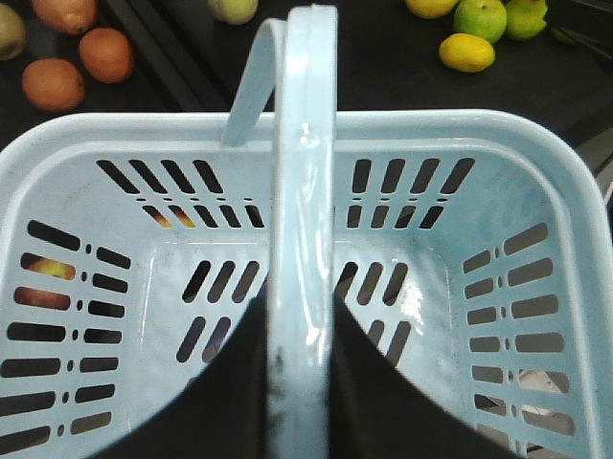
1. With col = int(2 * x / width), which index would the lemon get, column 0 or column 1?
column 1
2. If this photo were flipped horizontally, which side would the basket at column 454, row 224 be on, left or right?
left
